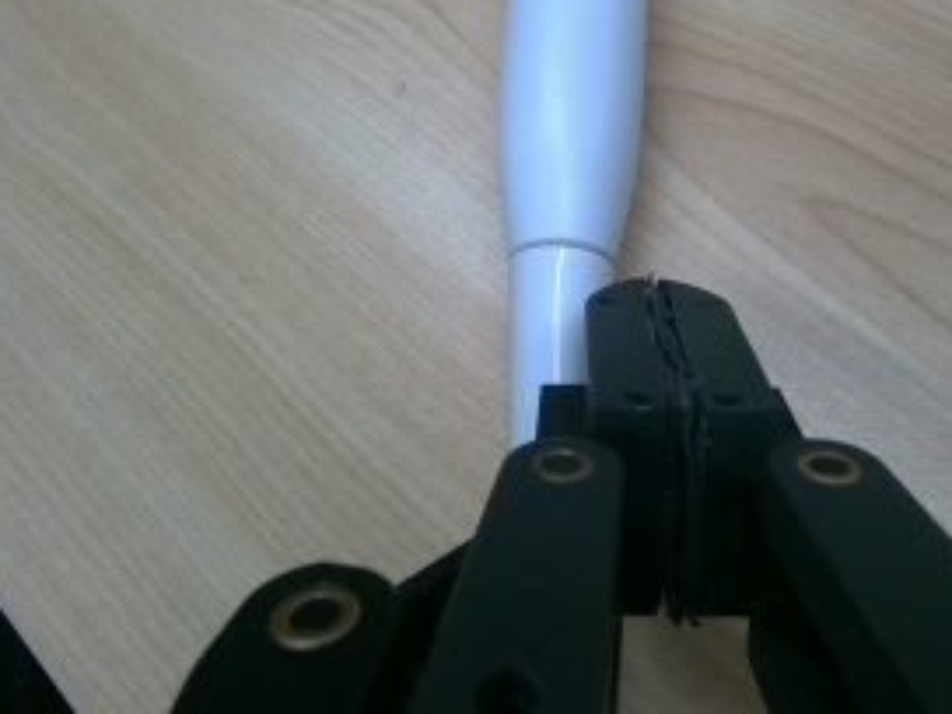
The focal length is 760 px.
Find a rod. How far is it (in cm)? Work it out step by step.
Location: (572, 138)
Opposite edges: (503, 157), (640, 160)
Span in the image = sqrt((640 - 503)^2 + (160 - 157)^2) = 137 px
Actual span: about 2.3 cm
Depth = focal length * actual span / span in the image = 760 * 2.3 / 137 = 12.8 cm
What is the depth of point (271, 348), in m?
0.131
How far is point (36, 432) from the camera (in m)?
0.132
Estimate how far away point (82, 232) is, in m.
0.146
